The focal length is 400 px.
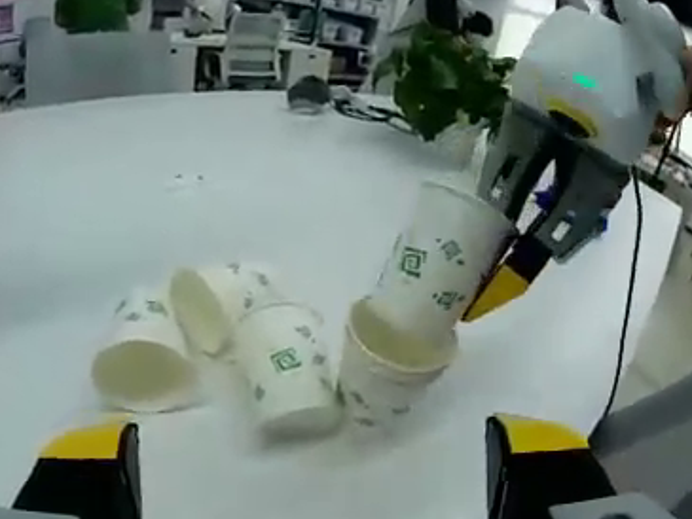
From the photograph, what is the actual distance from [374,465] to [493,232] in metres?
0.183

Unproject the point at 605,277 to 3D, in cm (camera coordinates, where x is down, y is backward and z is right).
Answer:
(3.7, -59.9, 45.8)

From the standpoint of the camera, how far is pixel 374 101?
1296 mm

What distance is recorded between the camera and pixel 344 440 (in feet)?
0.921

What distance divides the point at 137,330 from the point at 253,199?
35.2cm

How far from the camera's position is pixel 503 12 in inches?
191.55

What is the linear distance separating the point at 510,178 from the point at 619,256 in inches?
26.35

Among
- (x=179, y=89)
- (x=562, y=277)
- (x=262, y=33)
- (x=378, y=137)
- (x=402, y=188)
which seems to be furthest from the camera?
(x=262, y=33)

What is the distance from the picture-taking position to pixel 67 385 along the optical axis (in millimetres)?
249

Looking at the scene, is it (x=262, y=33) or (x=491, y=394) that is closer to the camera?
(x=491, y=394)

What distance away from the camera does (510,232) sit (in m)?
0.227

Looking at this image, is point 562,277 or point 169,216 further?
point 562,277

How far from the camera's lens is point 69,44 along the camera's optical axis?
0.769 metres

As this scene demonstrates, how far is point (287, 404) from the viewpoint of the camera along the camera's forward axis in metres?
0.244

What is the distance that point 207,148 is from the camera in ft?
2.278

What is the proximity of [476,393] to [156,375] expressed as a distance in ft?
0.894

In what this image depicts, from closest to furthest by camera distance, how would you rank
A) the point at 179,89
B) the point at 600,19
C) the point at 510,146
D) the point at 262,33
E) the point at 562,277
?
the point at 600,19 < the point at 510,146 < the point at 562,277 < the point at 179,89 < the point at 262,33

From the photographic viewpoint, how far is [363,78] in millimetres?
5354

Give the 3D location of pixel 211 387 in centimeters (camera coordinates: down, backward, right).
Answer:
(10.2, -29.3, -10.4)

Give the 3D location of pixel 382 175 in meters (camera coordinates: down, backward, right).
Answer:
(-0.158, -0.745, 0.069)

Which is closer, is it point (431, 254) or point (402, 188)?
point (431, 254)

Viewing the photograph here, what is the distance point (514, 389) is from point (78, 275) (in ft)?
1.492

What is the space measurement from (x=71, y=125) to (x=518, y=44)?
5.990 m
